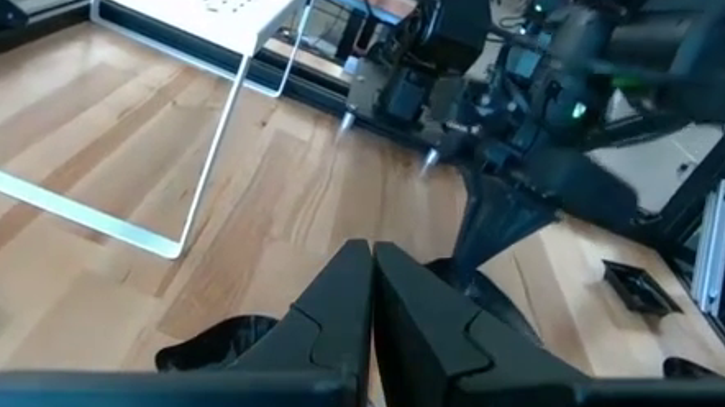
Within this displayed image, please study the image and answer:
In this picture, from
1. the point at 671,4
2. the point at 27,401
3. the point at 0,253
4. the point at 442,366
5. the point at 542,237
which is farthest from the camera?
the point at 542,237

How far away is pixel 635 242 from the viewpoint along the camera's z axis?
67.2 cm

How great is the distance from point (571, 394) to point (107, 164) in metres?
0.396

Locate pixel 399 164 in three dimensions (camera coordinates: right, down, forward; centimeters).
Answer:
(3.9, -4.3, 58.2)

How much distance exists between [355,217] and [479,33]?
24.5cm

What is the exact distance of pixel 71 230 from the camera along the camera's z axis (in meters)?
0.313

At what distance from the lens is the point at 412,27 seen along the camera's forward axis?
568mm

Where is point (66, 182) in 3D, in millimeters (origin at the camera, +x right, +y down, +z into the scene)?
(-199, -14, 344)

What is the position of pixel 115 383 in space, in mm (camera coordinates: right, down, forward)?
(-16, 11, 33)

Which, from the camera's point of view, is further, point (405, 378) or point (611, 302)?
point (611, 302)

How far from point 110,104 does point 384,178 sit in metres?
0.266

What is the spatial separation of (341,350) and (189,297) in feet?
0.888

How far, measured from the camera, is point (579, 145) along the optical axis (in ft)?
1.121

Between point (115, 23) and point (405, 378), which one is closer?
point (405, 378)

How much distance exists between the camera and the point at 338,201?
46.9 cm

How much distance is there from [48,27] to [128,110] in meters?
0.148

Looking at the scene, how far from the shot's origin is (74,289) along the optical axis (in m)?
0.281

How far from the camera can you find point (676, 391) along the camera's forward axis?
0.037 m

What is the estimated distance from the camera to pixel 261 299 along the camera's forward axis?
335 mm

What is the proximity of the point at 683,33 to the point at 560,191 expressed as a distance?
10.8 cm

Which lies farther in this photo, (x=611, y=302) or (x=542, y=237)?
(x=542, y=237)

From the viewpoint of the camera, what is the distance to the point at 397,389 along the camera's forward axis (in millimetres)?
86

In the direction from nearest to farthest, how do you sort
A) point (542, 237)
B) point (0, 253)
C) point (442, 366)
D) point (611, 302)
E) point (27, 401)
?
1. point (27, 401)
2. point (442, 366)
3. point (0, 253)
4. point (611, 302)
5. point (542, 237)
